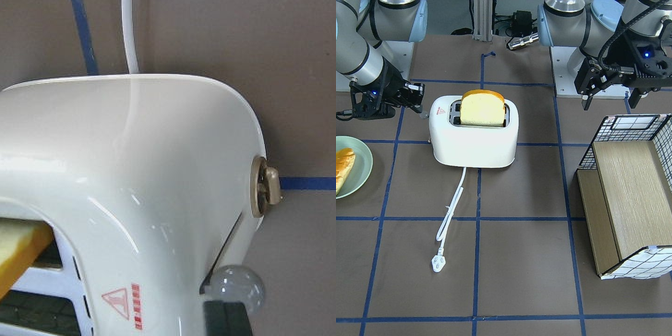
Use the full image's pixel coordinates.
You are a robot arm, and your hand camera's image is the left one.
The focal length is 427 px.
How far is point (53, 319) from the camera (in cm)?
21.8
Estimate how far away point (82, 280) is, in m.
0.183
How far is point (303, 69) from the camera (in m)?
0.274
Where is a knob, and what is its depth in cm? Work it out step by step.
Position in the image: (234, 287)
Endpoints: (211, 277), (265, 295)
Size in pixels = sqrt((265 - 211)^2 + (295 - 277)^2) = 57 px
Actual size ≈ 2.4 cm
Distance from the camera = focal length * actual size / size in pixels = 427 * 2.4 / 57 = 18.0 cm
